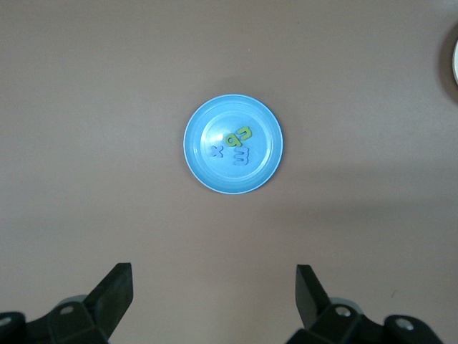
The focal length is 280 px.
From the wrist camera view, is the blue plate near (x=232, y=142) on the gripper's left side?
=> nope
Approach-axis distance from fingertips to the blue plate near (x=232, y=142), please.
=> For the fingertips to be even with the blue plate near (x=232, y=142), the arm must advance 415 millimeters.
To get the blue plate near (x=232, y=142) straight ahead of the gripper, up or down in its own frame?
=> In the gripper's frame, the vertical direction toward the blue plate near (x=232, y=142) is up.
